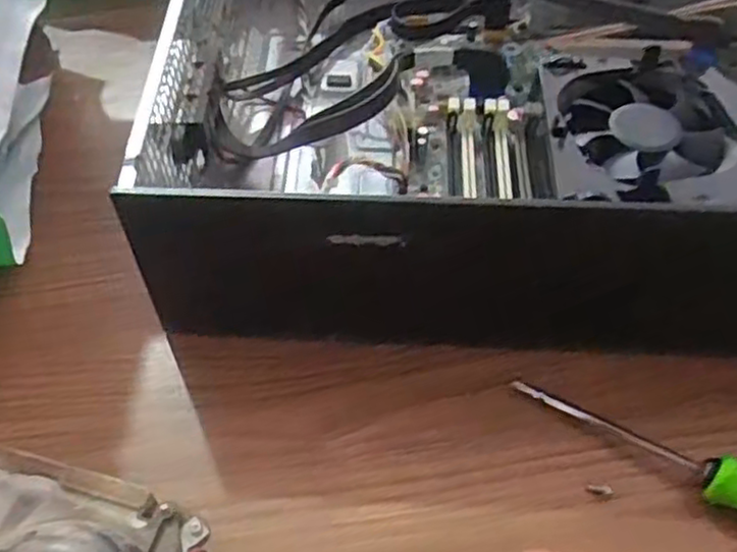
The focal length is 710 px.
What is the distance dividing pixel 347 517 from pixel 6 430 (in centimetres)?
17.4

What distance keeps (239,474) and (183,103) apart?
0.659 feet

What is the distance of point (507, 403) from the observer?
0.34m

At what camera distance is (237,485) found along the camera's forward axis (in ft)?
1.05

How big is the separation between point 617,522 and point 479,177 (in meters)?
0.21

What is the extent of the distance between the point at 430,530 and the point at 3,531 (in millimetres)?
179

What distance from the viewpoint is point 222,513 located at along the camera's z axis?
1.018ft

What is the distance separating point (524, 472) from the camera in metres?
0.32

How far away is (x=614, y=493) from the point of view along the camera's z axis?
0.32 meters

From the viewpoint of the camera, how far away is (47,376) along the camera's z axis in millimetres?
361

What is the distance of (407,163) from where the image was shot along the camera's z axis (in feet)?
1.37

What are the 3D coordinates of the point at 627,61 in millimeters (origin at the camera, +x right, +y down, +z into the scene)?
(136, -110, 400)

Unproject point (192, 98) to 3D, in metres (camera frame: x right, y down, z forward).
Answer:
(-0.097, -0.094, 0.399)

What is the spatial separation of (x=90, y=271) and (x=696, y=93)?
341 millimetres

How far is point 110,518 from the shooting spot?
0.903 ft

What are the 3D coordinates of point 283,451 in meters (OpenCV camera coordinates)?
(-0.041, 0.085, 0.330)

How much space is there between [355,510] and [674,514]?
0.466 ft

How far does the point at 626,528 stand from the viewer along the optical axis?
309 mm
